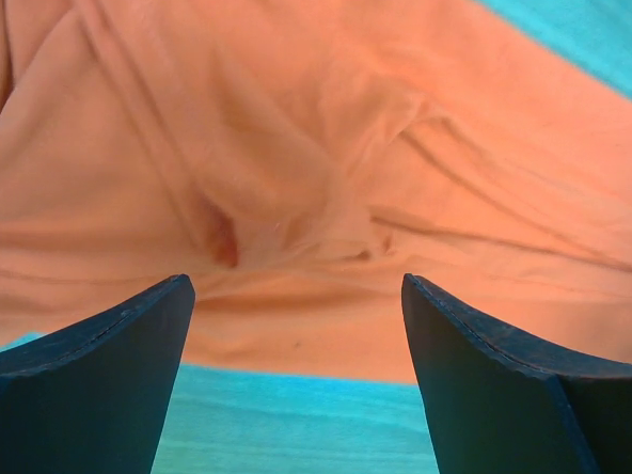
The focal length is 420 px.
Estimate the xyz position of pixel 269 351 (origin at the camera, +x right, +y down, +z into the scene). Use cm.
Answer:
(-2.7, 6.6, 23.9)

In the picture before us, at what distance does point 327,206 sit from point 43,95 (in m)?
0.14

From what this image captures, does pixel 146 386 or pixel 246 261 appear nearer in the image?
pixel 146 386

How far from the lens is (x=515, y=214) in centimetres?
26.5

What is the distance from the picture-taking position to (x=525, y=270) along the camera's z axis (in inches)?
11.09

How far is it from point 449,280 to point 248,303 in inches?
5.02

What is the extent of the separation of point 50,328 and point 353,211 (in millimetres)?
163

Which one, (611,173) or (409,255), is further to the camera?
(611,173)

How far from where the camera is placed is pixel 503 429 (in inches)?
2.96

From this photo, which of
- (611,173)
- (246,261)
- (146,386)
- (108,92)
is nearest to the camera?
(146,386)

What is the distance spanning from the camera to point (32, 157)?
177 mm

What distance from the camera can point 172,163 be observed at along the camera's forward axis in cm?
19.5

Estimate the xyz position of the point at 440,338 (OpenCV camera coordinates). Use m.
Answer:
(0.033, 0.027, 0.110)

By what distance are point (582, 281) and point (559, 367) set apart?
28.1cm

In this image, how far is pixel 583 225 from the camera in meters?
0.29

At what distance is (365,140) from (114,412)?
0.17 m

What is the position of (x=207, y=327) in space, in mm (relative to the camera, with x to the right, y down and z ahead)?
(-58, 48, 224)

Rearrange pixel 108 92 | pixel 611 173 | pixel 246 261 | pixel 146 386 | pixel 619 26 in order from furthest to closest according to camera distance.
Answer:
1. pixel 611 173
2. pixel 619 26
3. pixel 246 261
4. pixel 108 92
5. pixel 146 386

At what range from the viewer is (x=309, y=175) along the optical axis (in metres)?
0.22

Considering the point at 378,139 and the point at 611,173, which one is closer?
the point at 378,139

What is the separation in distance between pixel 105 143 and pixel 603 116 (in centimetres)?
29.1

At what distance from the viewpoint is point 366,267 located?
24.3 cm

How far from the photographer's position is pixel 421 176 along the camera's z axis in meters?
0.24
